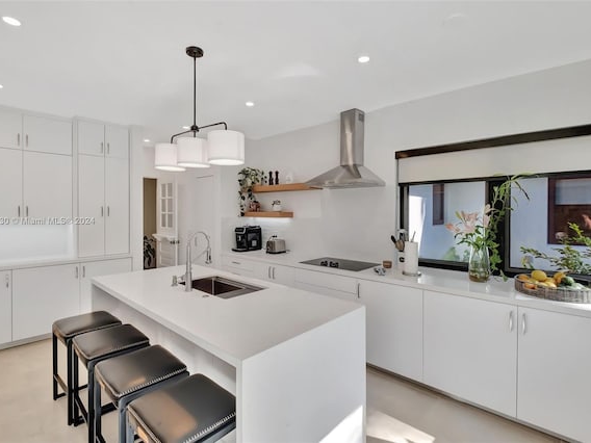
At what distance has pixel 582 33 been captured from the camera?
185 centimetres

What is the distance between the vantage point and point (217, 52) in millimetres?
2069

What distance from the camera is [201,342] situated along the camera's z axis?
1.36 meters

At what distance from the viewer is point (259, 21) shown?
174 centimetres

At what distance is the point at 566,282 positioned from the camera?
6.41 feet

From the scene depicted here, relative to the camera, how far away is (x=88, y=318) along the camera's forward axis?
2226 millimetres

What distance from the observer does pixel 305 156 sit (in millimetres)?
3989

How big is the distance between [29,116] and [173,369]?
132 inches

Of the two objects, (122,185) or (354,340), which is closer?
(354,340)

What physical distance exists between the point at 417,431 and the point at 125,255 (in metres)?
3.62

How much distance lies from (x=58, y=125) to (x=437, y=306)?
167 inches

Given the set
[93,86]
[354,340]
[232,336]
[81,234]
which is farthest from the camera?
[81,234]

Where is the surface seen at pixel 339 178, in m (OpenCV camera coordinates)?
(0.43, -0.42, 3.03)

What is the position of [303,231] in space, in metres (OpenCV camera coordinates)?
(0.10, 0.13, 4.03)

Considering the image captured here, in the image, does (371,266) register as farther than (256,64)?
Yes

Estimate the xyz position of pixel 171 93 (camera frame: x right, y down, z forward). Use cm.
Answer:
(-111, -115, 278)

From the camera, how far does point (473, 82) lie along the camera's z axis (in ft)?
8.37

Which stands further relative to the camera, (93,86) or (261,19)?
(93,86)

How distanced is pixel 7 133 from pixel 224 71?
8.39 feet

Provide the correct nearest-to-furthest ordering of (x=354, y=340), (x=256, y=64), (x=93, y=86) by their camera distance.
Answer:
(x=354, y=340), (x=256, y=64), (x=93, y=86)

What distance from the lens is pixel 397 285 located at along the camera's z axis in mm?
2548

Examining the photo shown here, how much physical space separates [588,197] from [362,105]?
1952 millimetres

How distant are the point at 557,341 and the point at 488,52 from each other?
74.1 inches
